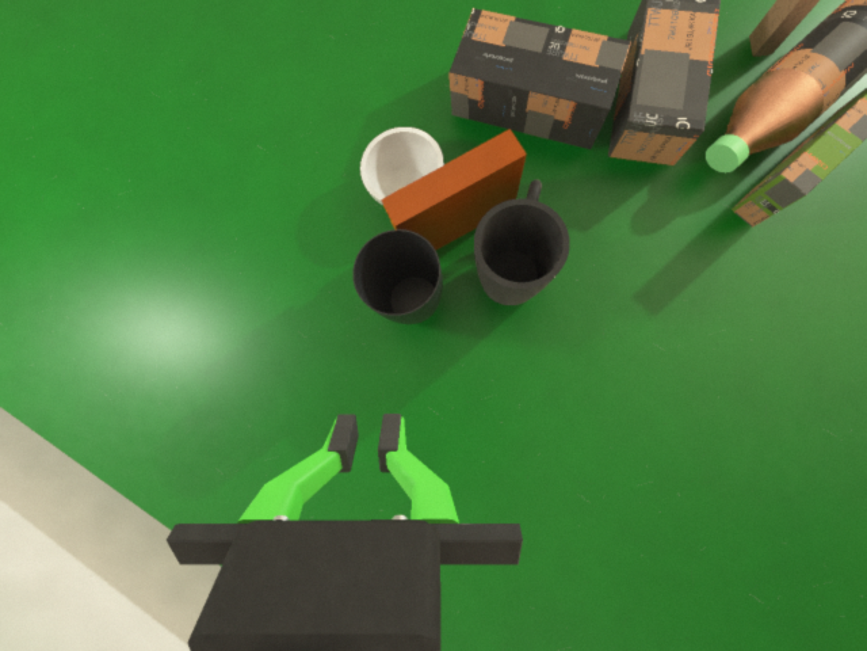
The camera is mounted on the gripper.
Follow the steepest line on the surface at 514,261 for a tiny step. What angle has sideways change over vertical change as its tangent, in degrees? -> 90°
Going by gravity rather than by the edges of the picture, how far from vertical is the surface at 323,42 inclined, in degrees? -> 90°
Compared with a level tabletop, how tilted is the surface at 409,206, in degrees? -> 1°
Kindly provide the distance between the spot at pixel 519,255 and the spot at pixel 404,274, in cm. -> 11 cm
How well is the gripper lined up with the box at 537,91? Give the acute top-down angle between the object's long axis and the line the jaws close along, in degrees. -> 19°
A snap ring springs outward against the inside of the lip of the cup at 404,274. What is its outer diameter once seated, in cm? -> 7 cm
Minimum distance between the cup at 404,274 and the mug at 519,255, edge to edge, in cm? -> 3 cm
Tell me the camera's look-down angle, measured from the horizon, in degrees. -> 79°
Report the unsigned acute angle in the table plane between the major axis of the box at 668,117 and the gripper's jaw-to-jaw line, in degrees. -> 78°
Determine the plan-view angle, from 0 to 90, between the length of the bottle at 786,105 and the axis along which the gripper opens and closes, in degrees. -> 41°
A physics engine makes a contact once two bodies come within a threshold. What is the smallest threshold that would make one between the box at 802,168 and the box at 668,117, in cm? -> 7 cm
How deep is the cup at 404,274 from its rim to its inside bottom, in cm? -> 9 cm
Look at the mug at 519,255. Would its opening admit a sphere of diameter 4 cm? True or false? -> True
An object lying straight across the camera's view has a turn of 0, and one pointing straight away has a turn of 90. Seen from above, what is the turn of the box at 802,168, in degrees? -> 42°
